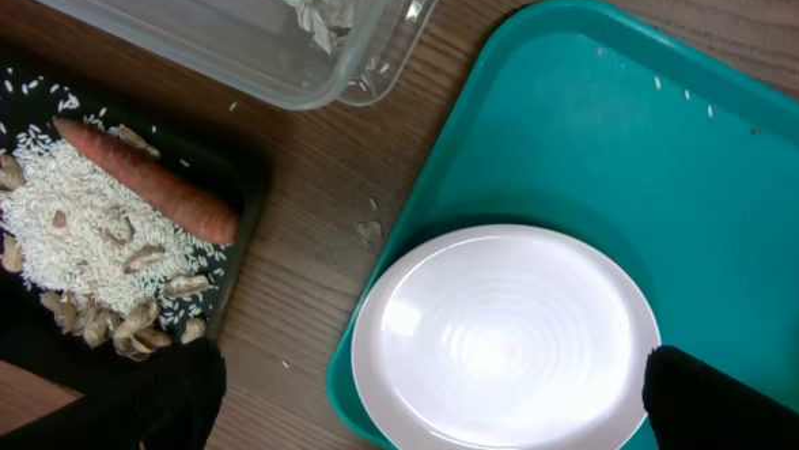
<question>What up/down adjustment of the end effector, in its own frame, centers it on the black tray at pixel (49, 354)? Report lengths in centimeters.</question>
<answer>down by 15.1</answer>
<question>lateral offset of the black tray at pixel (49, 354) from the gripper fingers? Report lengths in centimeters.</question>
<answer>left by 26.6</answer>
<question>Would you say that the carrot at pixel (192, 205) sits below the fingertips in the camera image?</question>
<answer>no</answer>
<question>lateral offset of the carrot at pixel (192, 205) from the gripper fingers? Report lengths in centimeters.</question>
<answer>left by 13.6</answer>
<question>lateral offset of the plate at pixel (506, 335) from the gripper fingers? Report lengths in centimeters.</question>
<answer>right by 4.6</answer>
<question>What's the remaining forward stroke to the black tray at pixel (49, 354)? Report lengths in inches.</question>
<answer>6.1</answer>
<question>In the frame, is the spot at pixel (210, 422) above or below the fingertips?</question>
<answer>below</answer>
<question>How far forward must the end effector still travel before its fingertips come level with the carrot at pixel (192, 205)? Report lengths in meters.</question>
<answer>0.150</answer>
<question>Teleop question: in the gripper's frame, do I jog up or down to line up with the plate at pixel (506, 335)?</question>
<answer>down</answer>
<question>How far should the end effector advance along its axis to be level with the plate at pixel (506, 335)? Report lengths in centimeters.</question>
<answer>14.9</answer>
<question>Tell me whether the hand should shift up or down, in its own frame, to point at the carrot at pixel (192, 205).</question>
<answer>down</answer>
